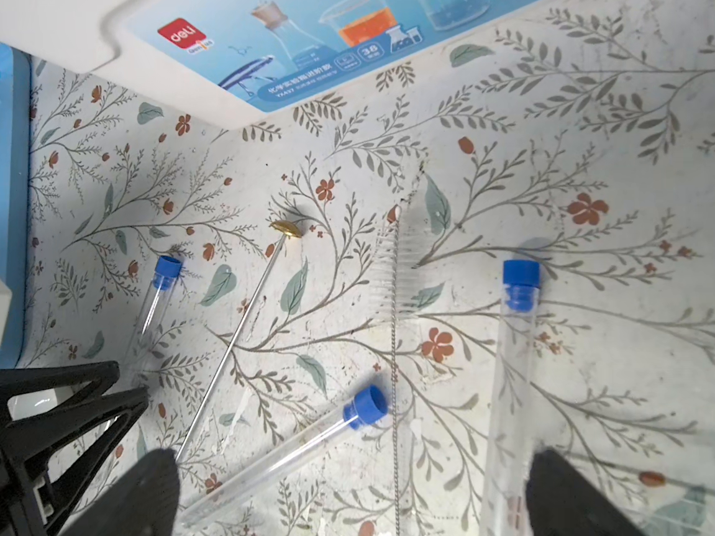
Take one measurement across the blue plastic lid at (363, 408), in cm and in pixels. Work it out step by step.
Actual span ≈ 2.3 cm
Edges: (344, 418), (385, 398)
Apparent span = √((385 − 344)² + (418 − 398)²) = 46 px
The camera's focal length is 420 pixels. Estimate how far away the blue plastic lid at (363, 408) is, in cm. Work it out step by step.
Distance = focal length × actual span ÷ apparent span = 420 × 2.3 ÷ 46 = 21.0 cm
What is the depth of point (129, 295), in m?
0.317
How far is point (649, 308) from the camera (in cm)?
17.1
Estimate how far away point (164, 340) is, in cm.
29.2
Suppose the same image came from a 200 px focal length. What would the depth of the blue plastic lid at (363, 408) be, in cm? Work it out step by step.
Distance = focal length × actual span ÷ apparent span = 200 × 2.3 ÷ 46 = 10.0 cm
